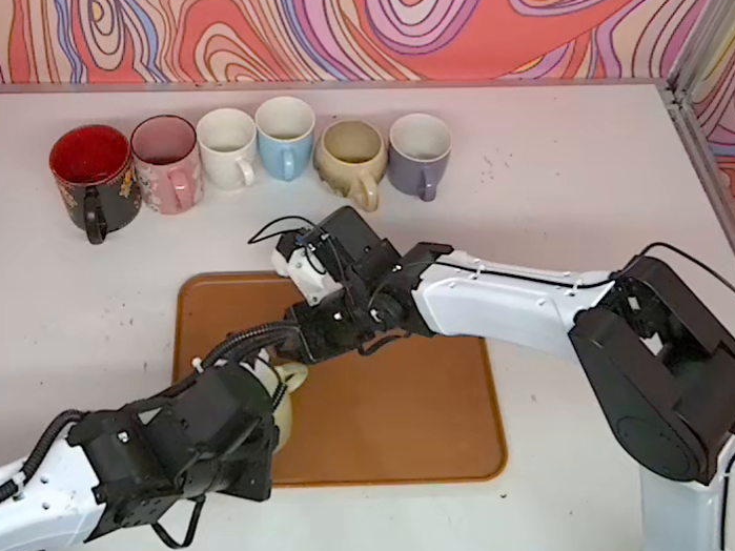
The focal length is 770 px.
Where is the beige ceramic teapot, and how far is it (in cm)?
(351, 148), 111.0 cm
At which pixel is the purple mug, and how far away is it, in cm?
(417, 151), 110.8 cm
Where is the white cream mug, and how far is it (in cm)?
(225, 135), 107.1 cm
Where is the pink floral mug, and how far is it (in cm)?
(164, 159), 100.4 cm
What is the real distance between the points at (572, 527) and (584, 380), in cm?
40.1
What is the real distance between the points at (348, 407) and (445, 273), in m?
0.285
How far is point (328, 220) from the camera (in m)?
0.762
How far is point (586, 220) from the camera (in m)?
1.084
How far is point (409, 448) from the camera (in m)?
0.868
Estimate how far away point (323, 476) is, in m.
0.836
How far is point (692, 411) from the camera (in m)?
0.512
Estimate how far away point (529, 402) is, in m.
0.906
